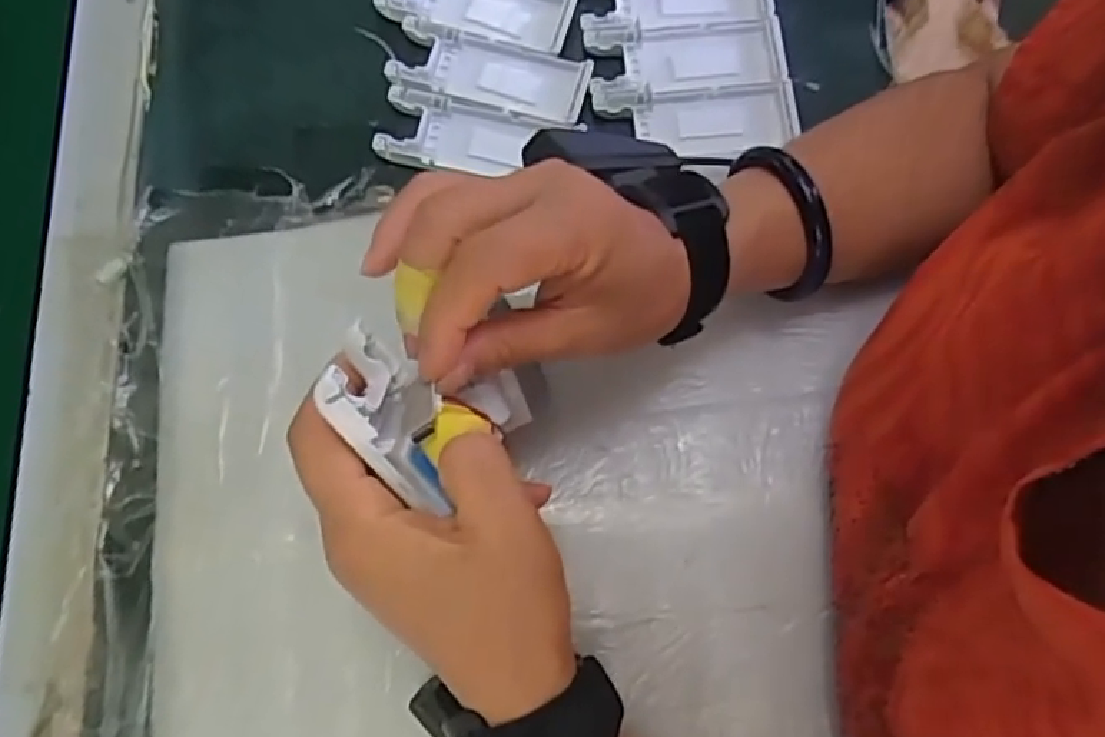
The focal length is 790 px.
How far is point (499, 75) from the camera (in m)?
0.423
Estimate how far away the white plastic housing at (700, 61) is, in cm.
42.5
